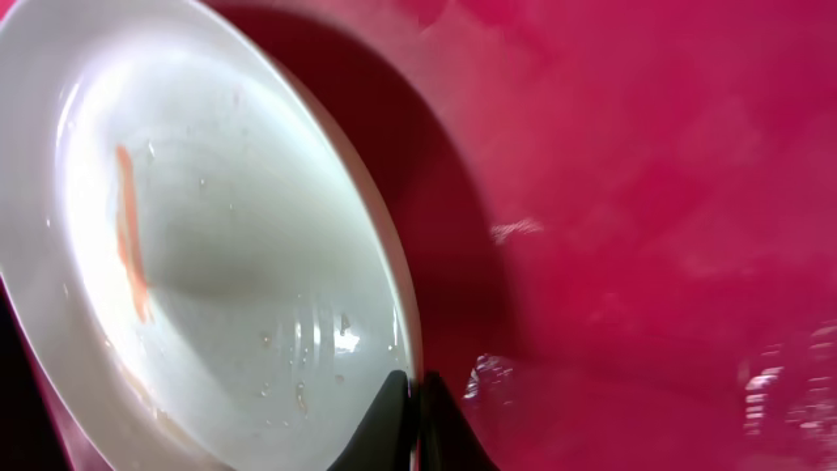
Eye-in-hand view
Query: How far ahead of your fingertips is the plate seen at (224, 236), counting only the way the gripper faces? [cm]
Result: 4.2 cm forward.
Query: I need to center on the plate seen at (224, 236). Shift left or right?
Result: Hmm, left.
